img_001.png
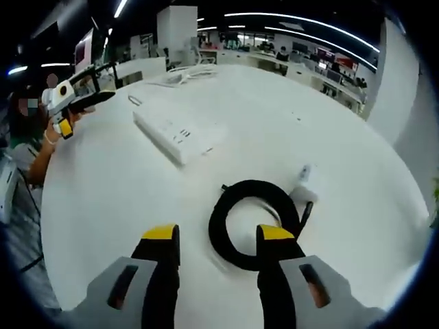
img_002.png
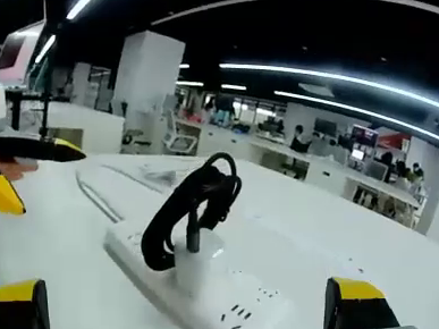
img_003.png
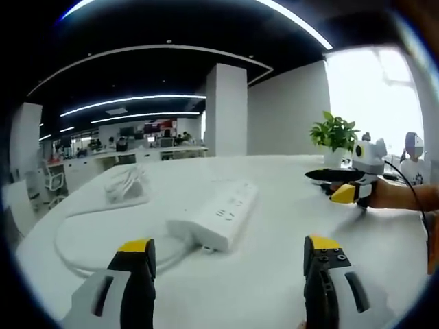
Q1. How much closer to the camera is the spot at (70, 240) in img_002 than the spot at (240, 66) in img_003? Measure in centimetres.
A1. 255.1 centimetres

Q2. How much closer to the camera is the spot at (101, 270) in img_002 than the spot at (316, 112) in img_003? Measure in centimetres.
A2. 186.4 centimetres

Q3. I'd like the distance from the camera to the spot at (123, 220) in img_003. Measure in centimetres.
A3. about 20.1 centimetres

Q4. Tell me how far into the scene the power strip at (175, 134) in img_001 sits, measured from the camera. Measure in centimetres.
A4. about 20.1 centimetres

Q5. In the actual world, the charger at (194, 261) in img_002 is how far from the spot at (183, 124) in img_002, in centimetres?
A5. about 350.5 centimetres

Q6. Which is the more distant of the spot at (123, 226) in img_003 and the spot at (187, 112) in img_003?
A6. the spot at (187, 112) in img_003

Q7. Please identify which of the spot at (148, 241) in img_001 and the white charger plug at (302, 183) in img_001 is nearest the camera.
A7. the spot at (148, 241) in img_001

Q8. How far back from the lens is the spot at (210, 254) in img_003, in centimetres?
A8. about 14.9 centimetres

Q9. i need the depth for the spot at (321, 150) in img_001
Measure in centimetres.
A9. about 23.7 centimetres

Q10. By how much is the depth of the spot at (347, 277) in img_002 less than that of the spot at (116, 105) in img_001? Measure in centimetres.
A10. 6.7 centimetres

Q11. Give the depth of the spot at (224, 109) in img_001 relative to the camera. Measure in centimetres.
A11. about 31.7 centimetres

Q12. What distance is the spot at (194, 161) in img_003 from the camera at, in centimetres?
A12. about 87.0 centimetres

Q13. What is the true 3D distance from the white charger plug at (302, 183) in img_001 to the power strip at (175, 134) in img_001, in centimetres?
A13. about 17.9 centimetres

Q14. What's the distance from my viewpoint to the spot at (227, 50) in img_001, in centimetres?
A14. about 226.7 centimetres

